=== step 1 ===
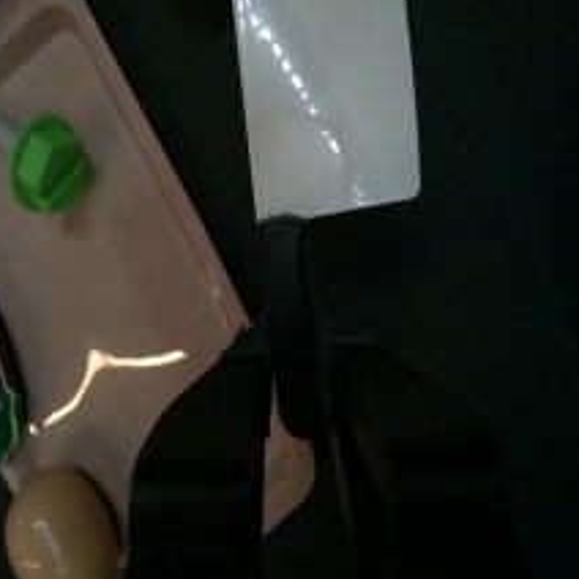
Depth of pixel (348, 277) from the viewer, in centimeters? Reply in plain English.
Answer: From the viewpoint of this photo, pixel (348, 277) is 18.4 centimetres away.
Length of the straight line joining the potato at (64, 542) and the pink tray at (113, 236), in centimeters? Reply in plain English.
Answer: The distance from the potato at (64, 542) to the pink tray at (113, 236) is 10.5 centimetres.
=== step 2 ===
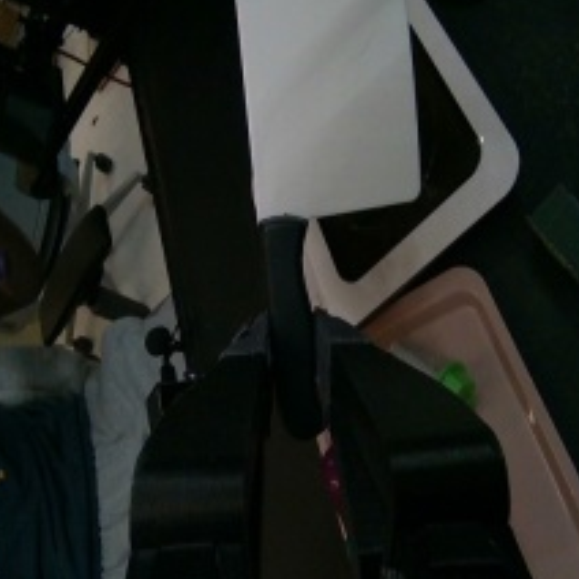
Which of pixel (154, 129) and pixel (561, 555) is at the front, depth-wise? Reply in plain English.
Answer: From the camera's viewpoint, the closer of pixel (154, 129) and pixel (561, 555) is pixel (561, 555).
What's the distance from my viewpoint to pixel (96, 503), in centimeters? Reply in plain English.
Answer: The camera's distance to pixel (96, 503) comes out to 58.7 centimetres.
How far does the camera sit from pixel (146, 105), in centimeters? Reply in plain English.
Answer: In camera coordinates, pixel (146, 105) has a depth of 54.9 centimetres.
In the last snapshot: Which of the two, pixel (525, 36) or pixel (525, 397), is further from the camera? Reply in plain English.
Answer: For pixel (525, 36) versus pixel (525, 397), the deeper object is pixel (525, 36).
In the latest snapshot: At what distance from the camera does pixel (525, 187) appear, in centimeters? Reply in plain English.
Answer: Measured from the camera, pixel (525, 187) is 27.5 centimetres away.
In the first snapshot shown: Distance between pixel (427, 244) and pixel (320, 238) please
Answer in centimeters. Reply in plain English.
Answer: The distance separating pixel (427, 244) and pixel (320, 238) is roughly 4.4 centimetres.
